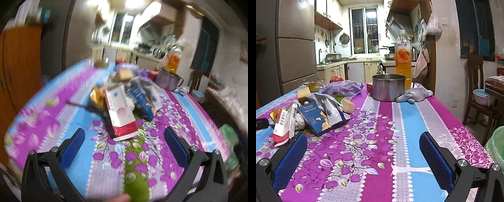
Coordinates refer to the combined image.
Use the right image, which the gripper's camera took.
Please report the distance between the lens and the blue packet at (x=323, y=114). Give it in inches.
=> 13.8 in.
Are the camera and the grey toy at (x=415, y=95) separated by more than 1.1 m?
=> No.
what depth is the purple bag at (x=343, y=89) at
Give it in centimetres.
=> 58.8 cm.
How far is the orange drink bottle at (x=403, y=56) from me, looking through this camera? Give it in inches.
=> 25.3 in.
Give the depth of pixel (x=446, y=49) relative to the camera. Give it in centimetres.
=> 139.1 cm.
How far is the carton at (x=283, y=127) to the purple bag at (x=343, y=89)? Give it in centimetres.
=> 33.4 cm.
